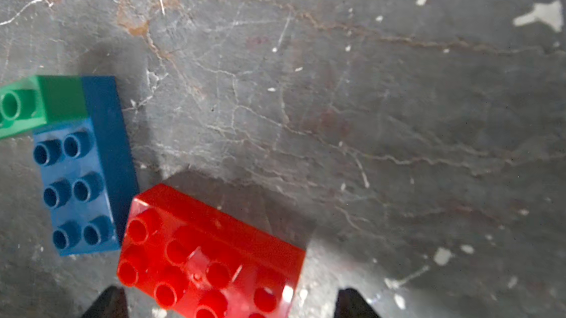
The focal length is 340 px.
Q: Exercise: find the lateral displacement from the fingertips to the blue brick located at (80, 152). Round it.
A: Close to 6 cm left.
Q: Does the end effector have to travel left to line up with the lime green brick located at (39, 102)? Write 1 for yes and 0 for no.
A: 1
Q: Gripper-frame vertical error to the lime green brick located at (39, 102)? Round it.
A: Shift 4 cm up.
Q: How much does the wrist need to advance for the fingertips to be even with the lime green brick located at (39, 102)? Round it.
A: 4 cm in the pointing direction.
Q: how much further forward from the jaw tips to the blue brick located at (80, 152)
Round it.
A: About 4 cm along the axis.
